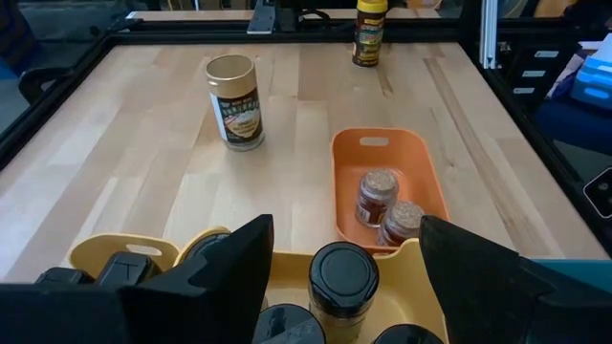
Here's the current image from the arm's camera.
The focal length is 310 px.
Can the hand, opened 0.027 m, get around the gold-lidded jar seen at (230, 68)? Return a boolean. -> False
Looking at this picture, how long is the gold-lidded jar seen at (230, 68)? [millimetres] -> Around 120 mm, longest side.
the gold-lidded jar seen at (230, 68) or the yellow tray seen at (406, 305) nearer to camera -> The yellow tray, it seems.
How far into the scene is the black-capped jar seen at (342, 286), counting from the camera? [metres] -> About 0.180 m.
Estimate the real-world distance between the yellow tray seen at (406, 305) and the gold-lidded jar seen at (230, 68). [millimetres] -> It comes to 317 mm.
